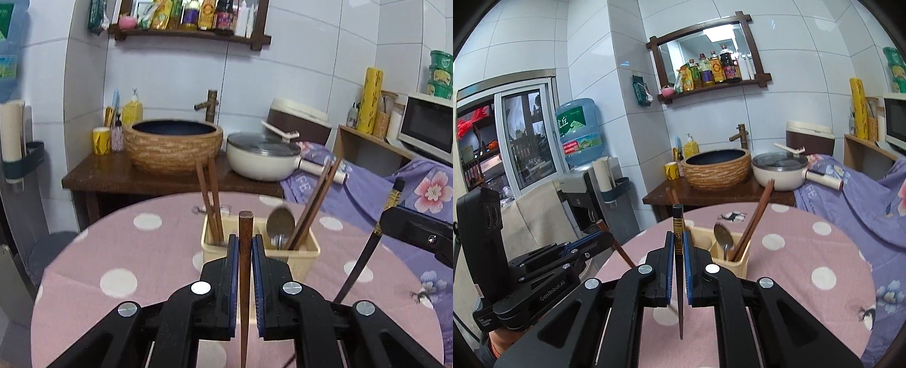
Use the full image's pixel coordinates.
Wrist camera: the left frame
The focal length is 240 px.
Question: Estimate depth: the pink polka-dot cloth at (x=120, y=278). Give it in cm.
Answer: 37.4

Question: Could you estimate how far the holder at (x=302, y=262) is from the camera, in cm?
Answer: 26.6

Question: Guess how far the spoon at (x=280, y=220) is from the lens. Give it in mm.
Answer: 294

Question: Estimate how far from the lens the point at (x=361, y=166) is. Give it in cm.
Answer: 127.4

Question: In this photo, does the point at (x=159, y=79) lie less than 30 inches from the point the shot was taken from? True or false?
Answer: false

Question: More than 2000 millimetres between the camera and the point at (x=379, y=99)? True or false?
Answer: false

